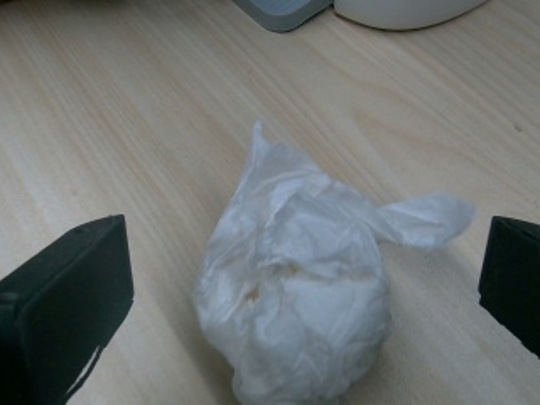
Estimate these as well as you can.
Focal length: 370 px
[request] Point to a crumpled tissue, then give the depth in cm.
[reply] [299, 286], 9.0 cm
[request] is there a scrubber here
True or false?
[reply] False.
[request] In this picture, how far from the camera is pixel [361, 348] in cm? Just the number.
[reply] 9.2
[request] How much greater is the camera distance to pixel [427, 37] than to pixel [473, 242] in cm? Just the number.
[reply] 4.6
